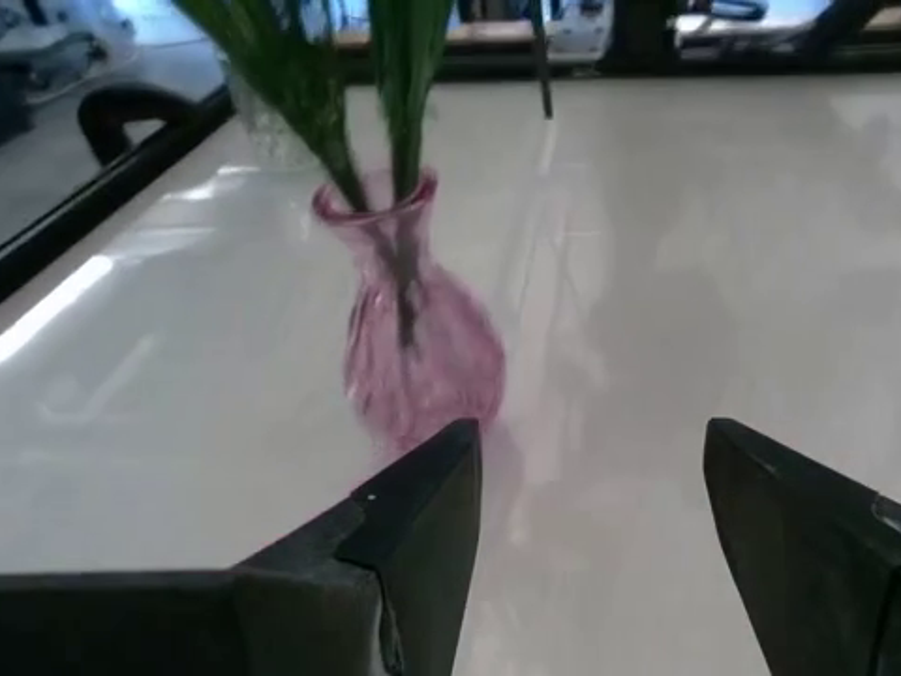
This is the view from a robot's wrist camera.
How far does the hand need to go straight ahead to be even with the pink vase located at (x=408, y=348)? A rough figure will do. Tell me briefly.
Roughly 0.10 meters ahead of the tips.
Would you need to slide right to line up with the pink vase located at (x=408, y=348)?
nope
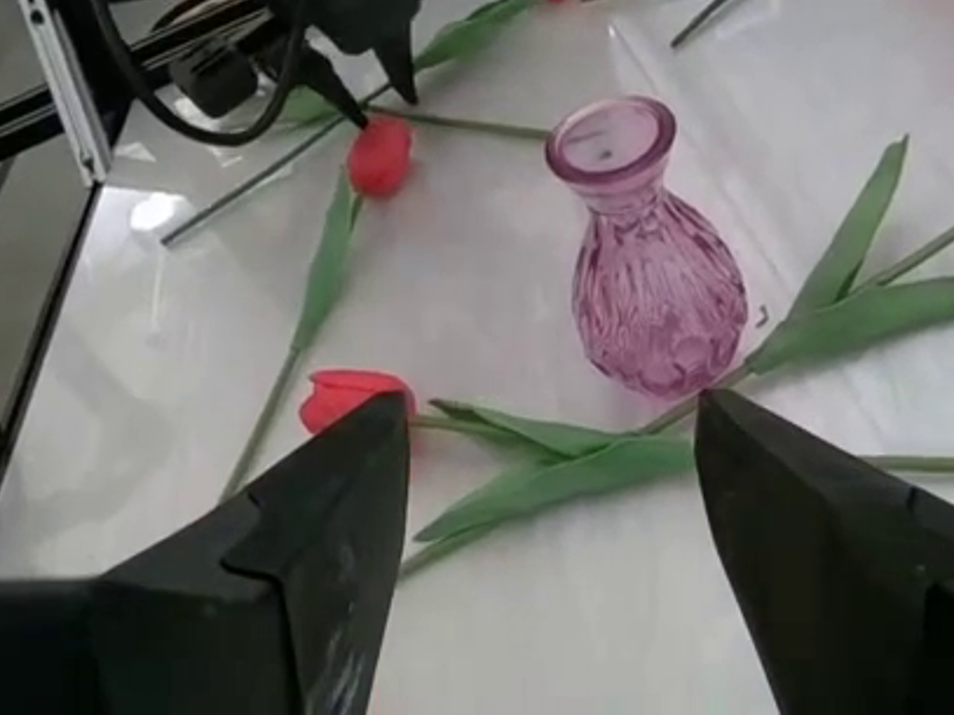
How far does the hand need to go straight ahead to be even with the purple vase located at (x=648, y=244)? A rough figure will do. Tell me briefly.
Roughly 0.13 meters ahead of the tips.
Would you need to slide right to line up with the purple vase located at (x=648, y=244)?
yep
